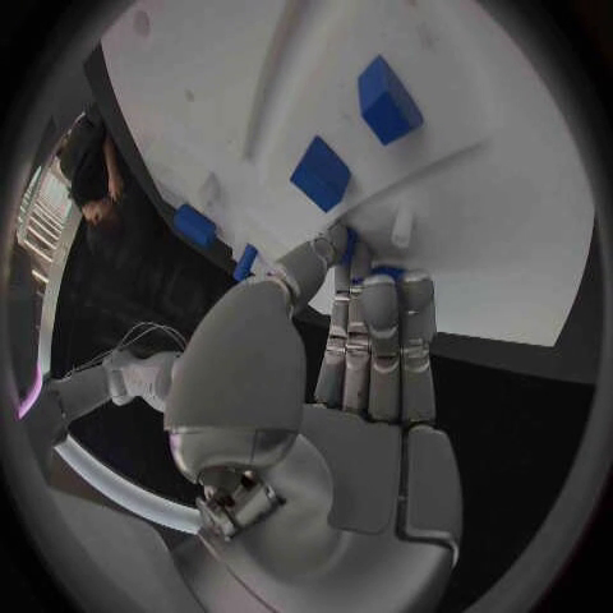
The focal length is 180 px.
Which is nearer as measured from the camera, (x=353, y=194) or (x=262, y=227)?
(x=353, y=194)

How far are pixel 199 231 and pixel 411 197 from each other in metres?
0.237

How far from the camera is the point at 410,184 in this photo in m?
0.061

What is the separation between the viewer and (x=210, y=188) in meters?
0.127

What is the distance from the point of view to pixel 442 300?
112mm

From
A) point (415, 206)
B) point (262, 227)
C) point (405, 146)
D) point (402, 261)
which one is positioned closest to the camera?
point (405, 146)

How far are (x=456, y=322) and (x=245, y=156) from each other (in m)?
0.189

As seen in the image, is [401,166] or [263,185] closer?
[401,166]

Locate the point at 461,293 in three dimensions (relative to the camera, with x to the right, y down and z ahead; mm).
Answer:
(104, -8, 93)

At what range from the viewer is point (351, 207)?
0.276 ft

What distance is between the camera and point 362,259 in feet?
0.359

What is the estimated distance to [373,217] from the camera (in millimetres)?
88

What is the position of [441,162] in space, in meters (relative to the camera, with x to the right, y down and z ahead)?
(0.049, -0.043, 0.045)

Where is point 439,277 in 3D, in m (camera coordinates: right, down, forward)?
(0.085, -0.015, 0.095)

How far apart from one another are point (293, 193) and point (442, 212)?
0.081 m

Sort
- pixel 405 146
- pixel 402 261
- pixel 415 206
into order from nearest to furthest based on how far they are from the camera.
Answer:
1. pixel 405 146
2. pixel 415 206
3. pixel 402 261

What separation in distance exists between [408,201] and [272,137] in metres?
0.069

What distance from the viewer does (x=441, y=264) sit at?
8.7 cm

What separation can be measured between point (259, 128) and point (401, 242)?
0.265ft

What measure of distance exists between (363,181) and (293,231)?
79 millimetres

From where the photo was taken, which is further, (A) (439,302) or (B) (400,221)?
(A) (439,302)

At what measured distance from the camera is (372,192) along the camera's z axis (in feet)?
0.228

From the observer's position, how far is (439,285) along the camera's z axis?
101 mm
